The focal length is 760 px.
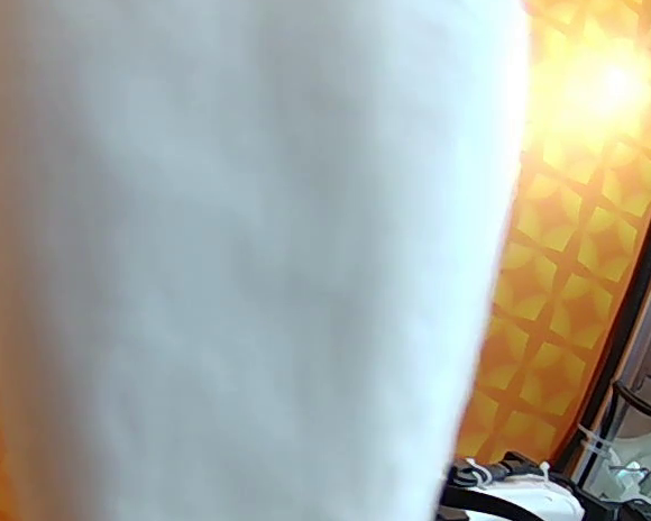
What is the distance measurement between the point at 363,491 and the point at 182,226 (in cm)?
1.8

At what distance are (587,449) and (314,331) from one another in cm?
76.4

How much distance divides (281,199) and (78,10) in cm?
1.4

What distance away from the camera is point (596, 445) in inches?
28.57

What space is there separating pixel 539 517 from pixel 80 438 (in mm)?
394

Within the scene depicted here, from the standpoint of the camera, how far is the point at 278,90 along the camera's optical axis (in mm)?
38

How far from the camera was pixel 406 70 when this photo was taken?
0.040m

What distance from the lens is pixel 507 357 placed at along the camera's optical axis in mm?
735

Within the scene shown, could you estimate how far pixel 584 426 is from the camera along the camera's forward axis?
74.1 centimetres

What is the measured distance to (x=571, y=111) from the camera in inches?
28.68

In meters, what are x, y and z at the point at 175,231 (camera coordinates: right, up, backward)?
(-0.007, 0.001, -0.037)

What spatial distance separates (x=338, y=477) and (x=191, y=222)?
16 mm

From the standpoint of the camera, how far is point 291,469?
0.040 meters

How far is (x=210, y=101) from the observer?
0.037 meters

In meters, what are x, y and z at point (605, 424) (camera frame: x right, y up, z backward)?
(0.294, -0.159, -0.724)

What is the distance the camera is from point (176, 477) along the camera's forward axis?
0.124 feet

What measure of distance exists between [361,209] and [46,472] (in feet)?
0.072

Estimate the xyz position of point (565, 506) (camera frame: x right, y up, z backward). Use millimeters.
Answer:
(148, -140, -415)
